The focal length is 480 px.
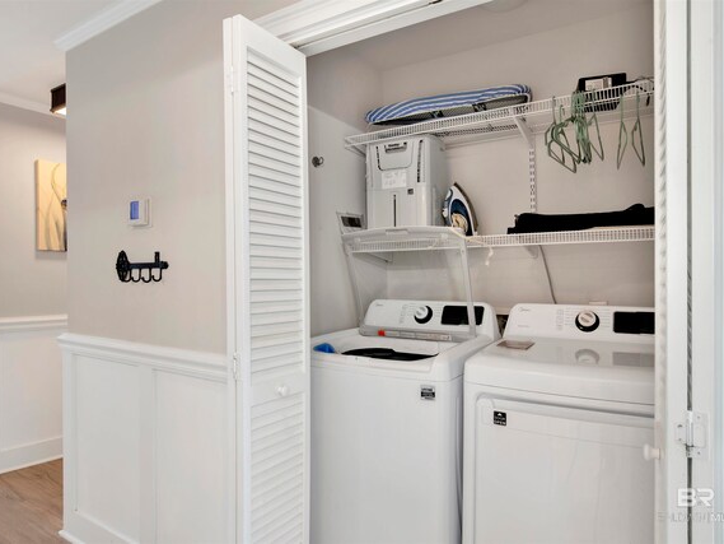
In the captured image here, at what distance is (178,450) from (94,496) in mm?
673

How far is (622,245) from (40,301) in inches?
139

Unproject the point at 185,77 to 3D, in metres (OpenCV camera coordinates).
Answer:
(-0.68, -0.75, 1.82)

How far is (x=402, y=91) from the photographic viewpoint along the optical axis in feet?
8.66

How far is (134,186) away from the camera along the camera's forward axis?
201cm

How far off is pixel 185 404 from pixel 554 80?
2155 mm

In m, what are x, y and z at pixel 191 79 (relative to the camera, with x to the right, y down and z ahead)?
(-0.65, -0.73, 1.80)

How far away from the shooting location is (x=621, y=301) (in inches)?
82.6

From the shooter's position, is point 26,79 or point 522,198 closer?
point 522,198

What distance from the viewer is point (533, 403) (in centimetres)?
148

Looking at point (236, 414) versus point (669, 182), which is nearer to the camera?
point (669, 182)

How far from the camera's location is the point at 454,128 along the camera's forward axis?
7.02 ft

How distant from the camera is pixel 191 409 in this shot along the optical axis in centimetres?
182

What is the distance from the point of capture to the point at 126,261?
2020 mm

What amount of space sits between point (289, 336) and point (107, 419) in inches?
44.7

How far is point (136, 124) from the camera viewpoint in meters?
2.00

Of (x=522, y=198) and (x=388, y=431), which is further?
(x=522, y=198)

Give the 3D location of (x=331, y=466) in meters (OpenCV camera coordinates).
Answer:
(-0.12, 0.74, 1.81)

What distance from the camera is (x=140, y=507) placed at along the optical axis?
1.95 m

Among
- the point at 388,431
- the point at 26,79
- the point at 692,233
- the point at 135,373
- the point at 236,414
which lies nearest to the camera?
the point at 692,233

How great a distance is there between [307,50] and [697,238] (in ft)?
4.35

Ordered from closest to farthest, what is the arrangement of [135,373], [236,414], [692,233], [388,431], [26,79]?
[692,233]
[236,414]
[388,431]
[135,373]
[26,79]

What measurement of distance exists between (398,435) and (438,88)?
1.79 metres
